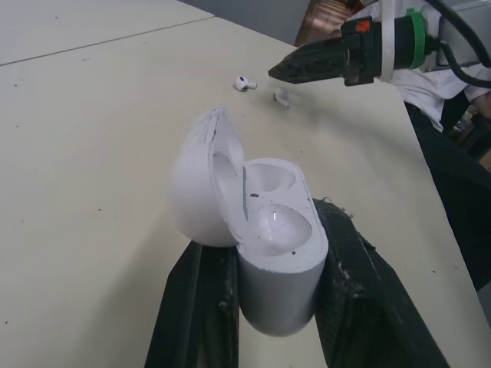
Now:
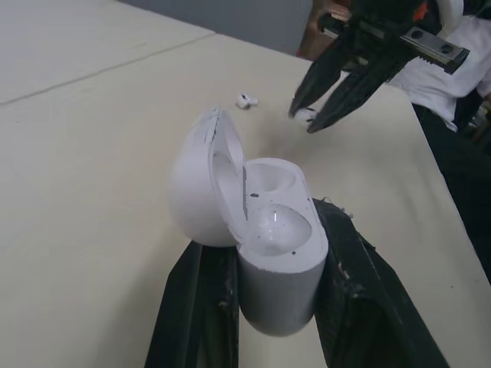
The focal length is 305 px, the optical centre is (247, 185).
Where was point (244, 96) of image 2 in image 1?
[242, 78]
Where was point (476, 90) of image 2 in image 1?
[463, 93]
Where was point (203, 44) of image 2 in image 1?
[202, 26]
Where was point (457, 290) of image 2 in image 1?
[433, 267]
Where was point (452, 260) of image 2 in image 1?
[430, 242]
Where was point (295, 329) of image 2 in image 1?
on the gripper
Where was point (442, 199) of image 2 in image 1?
[425, 188]
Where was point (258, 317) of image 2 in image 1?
on the gripper
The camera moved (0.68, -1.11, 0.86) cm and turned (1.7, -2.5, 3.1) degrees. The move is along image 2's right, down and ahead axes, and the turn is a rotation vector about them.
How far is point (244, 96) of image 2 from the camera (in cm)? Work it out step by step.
Match in image 1: (242, 78)
Lens distortion: small
Corrected for the turn = (242, 78) rotated by (-1.7, 2.5, -3.1) degrees = (250, 88)
Parallax in y = 88 - 96 = -8 px, too small to triangulate
Estimated depth ≈ 33.9 cm
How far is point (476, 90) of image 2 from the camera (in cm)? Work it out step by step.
Match in image 1: (463, 93)
Lens distortion: small
Corrected for the turn = (463, 93) rotated by (-1.7, 2.5, -3.1) degrees = (476, 88)
Parallax in y = 88 - 90 = -2 px, too small to triangulate
Estimated depth ≈ 103.4 cm
